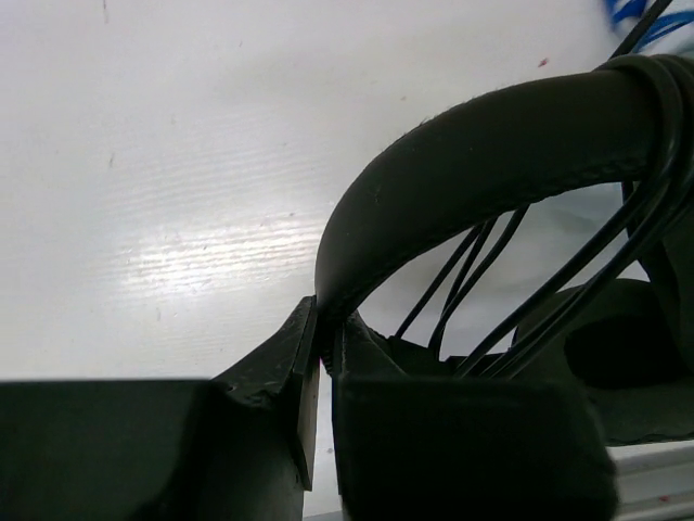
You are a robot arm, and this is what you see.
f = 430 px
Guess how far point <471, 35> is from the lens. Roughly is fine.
29 centimeters.
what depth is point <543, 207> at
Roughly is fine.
The depth is 30 centimeters.
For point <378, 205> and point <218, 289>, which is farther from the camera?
Point <218, 289> is farther.
